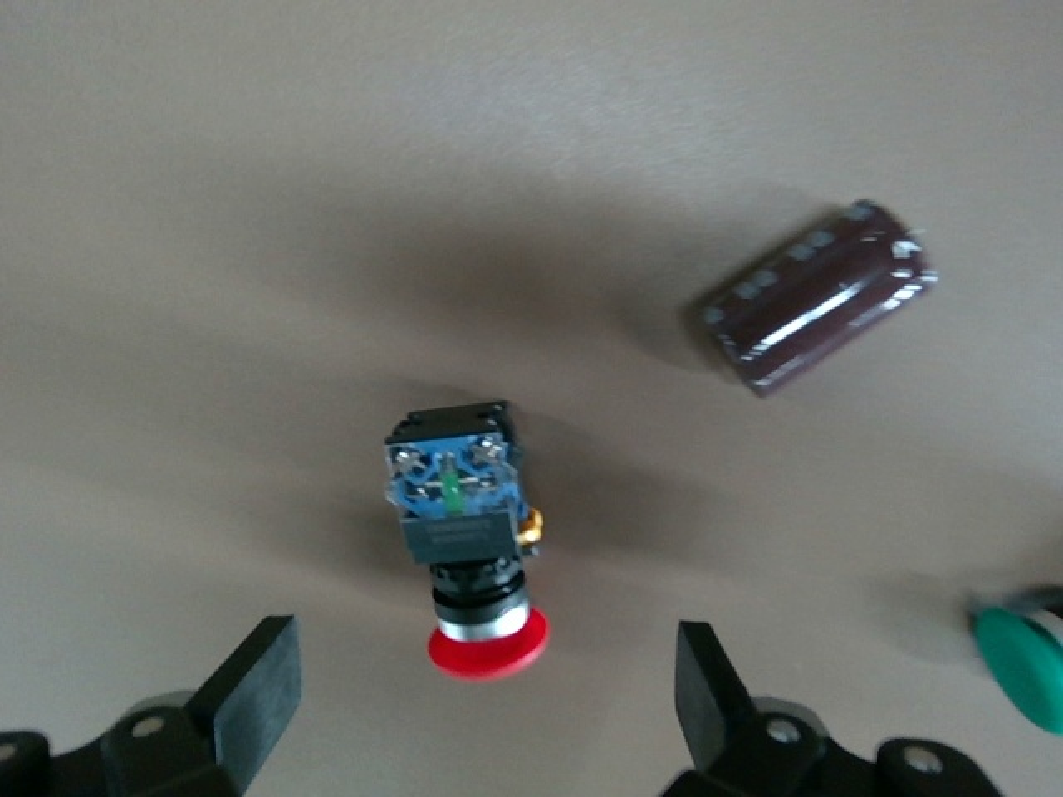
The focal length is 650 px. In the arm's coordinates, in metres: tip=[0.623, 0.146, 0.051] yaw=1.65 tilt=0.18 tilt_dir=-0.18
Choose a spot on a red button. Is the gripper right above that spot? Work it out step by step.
Red button: pixel (464, 530)
Going straight down, the gripper lands at: (502, 575)
Error right in the image ≈ -0.011 m
Error up in the image ≈ 0.017 m
Image right, in the arm's axes = (cos(yaw), sin(yaw)) = (cos(1.65), sin(1.65)) = (-0.079, 0.997)
Image up, in the arm's axes = (-sin(yaw), cos(yaw)) = (-0.997, -0.079)
Move = error right · image right + error up · image up = -0.011 · (-0.079, 0.997) + 0.017 · (-0.997, -0.079) = (-0.016, -0.012) m
New position = tip + move = (0.623, 0.146) + (-0.016, -0.012) = (0.607, 0.134) m
Length of the move = √((-0.016)² + (-0.012)²) = 0.02000 m
Lined up (within 0.02 m)? 0.02000 ≥ 0.02, so no
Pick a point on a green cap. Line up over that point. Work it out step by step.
Green cap: pixel (1022, 661)
Going straight down, the gripper lands at: (502, 575)
Error right in the image ≈ 0.160 m
Error up in the image ≈ -0.031 m
Image right, in the arm's axes = (cos(yaw), sin(yaw)) = (cos(1.65), sin(1.65)) = (-0.079, 0.997)
Image up, in the arm's axes = (-sin(yaw), cos(yaw)) = (-0.997, -0.079)
Move = error right · image right + error up · image up = 0.160 · (-0.079, 0.997) + (-0.031) · (-0.997, -0.079) = (0.018, 0.162) m
New position = tip + move = (0.623, 0.146) + (0.018, 0.162) = (0.641, 0.308) m
Length of the move = √(0.018² + 0.162²) = 0.163 m
Lined up before moving (within 0.02 m)? 0.163 ≥ 0.02, so no
